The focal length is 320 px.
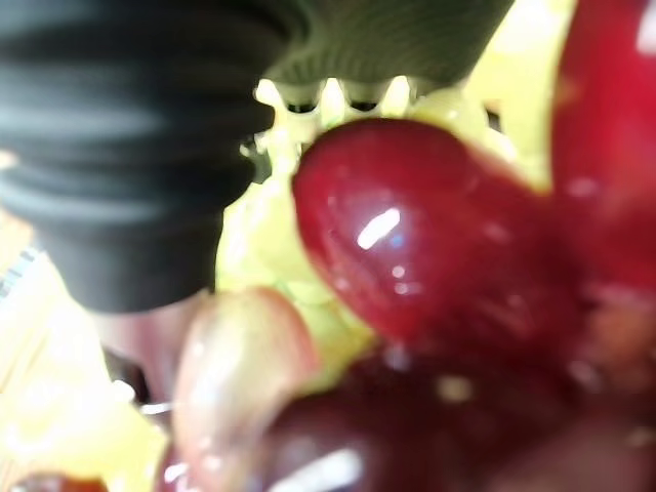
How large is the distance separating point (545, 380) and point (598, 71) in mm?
64

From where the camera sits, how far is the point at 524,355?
6.8cm

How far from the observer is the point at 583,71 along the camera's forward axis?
0.07 metres

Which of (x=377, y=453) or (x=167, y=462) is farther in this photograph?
(x=167, y=462)

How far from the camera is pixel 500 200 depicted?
0.08m

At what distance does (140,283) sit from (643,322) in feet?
0.33

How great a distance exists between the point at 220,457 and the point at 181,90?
7.3 cm

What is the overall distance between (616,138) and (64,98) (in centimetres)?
9.6

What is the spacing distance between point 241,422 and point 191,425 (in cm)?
1.3

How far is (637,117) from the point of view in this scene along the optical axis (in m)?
0.06

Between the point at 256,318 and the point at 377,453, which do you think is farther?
the point at 256,318

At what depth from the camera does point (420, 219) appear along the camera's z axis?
0.257 feet

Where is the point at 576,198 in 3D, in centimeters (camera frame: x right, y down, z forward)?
(5.8, -1.4, 7.2)

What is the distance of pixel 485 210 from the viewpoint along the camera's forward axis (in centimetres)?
7.6

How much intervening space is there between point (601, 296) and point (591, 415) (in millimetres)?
25

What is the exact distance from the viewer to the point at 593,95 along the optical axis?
6.7cm

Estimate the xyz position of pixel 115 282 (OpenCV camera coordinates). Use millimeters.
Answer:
(-38, 4, 62)

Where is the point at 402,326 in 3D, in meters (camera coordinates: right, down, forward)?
(0.022, 0.016, 0.081)

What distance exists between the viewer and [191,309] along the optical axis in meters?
0.07

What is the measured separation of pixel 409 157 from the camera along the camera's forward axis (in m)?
0.08
